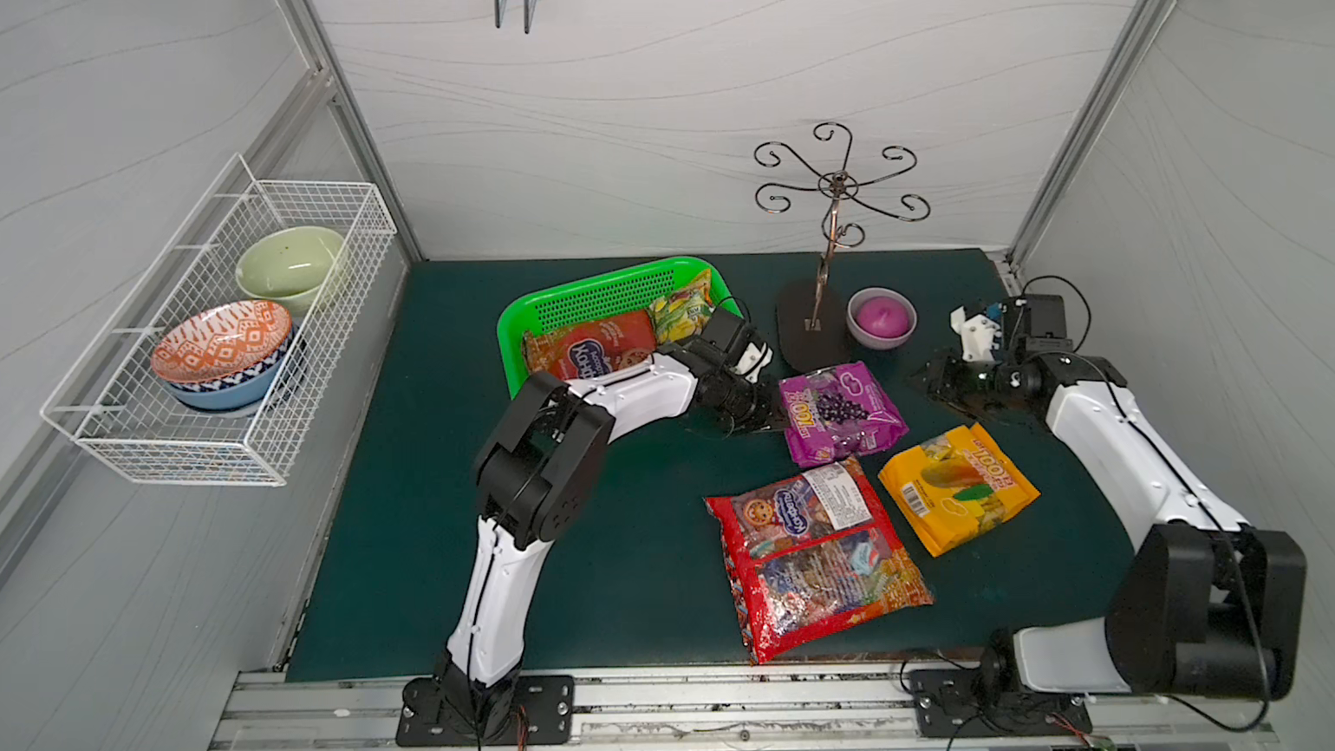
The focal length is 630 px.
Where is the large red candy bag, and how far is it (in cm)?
(810, 556), 82.7 cm
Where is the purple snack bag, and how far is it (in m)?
(838, 414), 0.958 m
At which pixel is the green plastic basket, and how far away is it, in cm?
(631, 291), 110.8 cm
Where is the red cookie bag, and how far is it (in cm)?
(567, 351), 102.1 cm
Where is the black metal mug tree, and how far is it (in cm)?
(814, 318), 109.9 cm
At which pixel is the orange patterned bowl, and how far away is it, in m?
(222, 339), 0.650 m
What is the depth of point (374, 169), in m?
1.076
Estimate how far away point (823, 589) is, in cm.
80.1
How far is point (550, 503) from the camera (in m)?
0.541
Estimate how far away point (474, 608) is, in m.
0.609
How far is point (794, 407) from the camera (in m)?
0.961
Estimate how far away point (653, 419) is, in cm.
69.7
